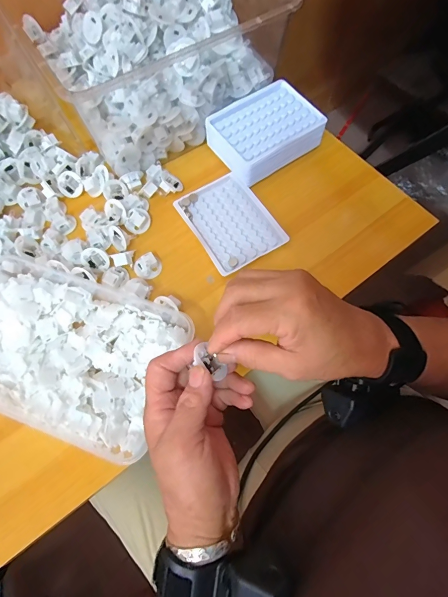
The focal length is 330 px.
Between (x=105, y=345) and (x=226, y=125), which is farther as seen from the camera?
(x=226, y=125)

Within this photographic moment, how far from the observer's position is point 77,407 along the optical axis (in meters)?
0.315

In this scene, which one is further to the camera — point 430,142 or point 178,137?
point 430,142

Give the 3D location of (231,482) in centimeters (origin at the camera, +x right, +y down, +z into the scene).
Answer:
(0.6, 13.9, 25.3)

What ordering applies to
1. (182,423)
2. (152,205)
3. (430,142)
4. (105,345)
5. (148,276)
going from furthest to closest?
1. (430,142)
2. (152,205)
3. (148,276)
4. (105,345)
5. (182,423)

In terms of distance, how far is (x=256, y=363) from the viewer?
248 mm

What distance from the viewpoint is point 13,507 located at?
1.105 ft

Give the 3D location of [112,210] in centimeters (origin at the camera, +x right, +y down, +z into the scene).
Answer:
(-14.1, -11.2, 42.5)

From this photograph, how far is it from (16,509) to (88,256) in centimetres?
27.3

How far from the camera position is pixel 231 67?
1.456ft

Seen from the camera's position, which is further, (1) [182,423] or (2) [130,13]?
(2) [130,13]

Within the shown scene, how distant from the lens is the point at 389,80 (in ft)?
3.737

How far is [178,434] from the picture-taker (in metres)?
0.220

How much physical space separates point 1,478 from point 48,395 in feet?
0.369

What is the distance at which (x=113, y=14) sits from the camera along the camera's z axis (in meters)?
0.423

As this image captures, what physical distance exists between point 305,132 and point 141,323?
1.052 ft

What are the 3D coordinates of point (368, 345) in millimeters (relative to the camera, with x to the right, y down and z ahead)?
(103, 34, 238)

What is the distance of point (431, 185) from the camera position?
3.393ft

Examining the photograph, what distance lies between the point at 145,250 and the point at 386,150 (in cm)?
102.0

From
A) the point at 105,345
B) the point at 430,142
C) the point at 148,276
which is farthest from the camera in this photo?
the point at 430,142

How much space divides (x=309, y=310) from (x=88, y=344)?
240 millimetres

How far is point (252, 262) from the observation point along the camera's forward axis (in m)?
0.405

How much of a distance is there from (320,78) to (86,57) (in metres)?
0.829
